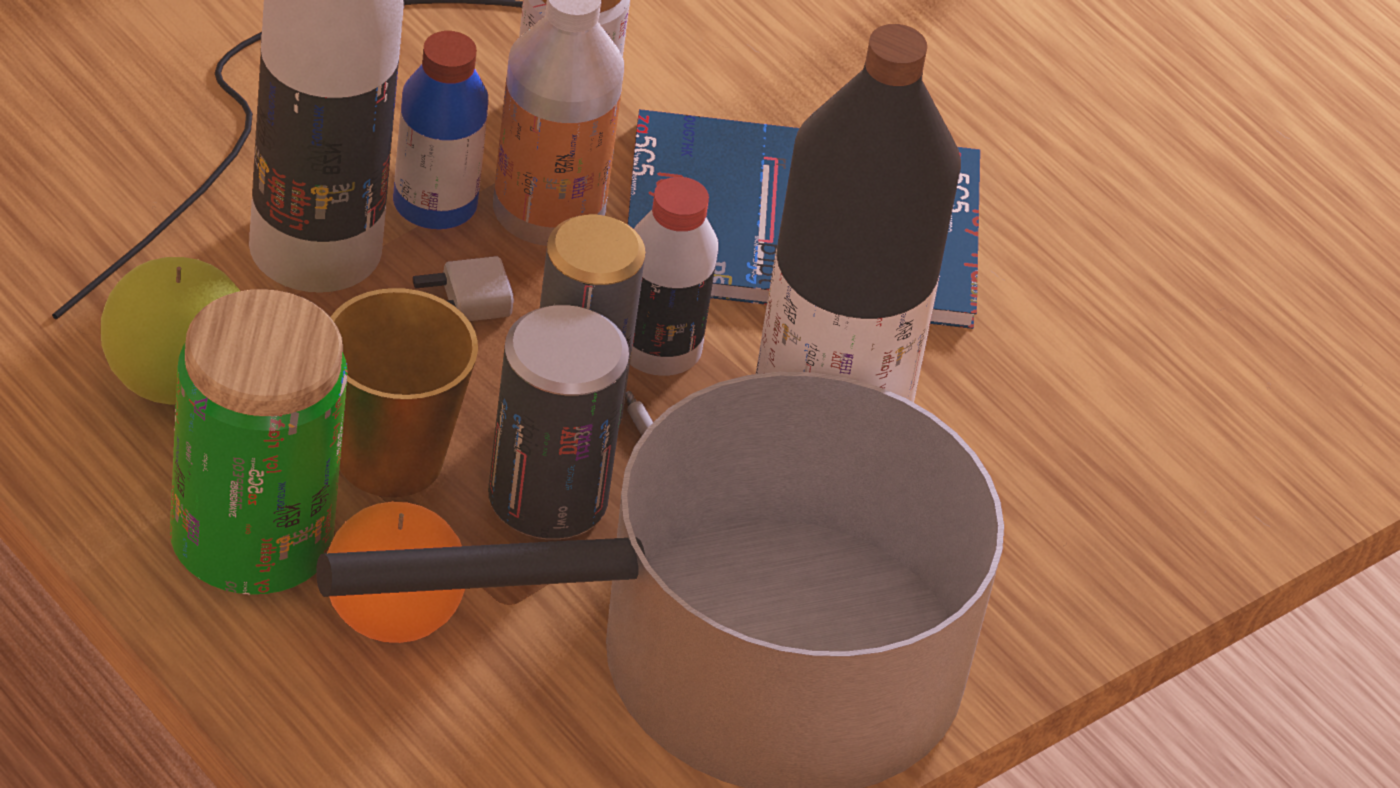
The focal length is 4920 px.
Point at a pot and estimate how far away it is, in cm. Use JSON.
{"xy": [776, 560], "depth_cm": 267.4}
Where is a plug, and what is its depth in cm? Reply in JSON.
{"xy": [637, 413], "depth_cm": 273.3}
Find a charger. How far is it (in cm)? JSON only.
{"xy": [473, 287], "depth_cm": 277.4}
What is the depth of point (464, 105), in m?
2.771
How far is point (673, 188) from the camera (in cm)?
270.4
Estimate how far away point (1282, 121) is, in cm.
297.5
